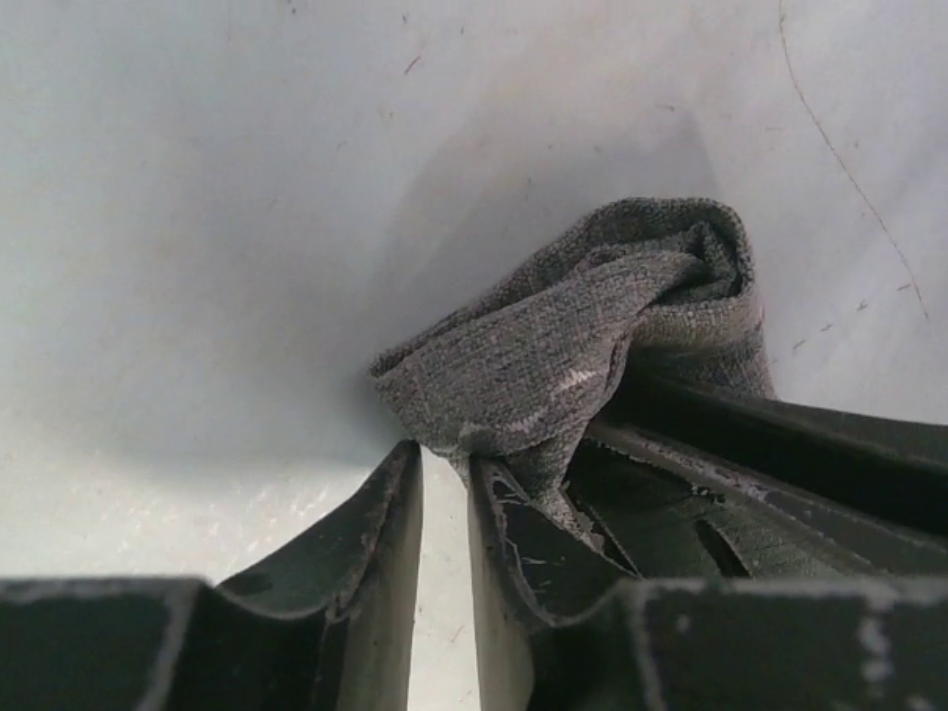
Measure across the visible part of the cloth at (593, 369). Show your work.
Real size ≈ 7.7 cm
Endpoints: (455, 462), (752, 263)
Size in the image = √((752 - 455)² + (462 - 263)²) = 358 px
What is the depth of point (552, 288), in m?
0.135
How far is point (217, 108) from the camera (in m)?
0.103
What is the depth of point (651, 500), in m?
0.138
